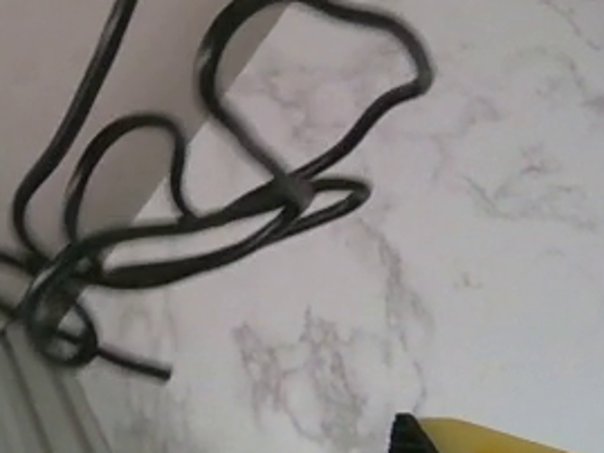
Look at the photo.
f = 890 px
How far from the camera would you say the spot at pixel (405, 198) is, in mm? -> Its depth is about 481 millimeters.
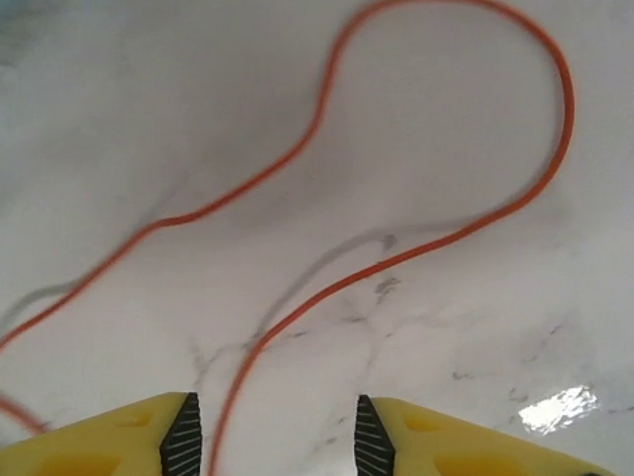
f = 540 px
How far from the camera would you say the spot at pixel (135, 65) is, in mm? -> Its depth is about 119 millimeters.
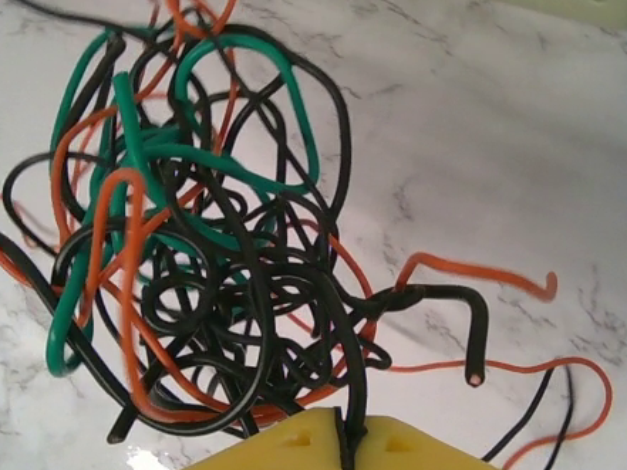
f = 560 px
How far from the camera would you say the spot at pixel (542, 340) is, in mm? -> Its depth is about 195 millimeters.
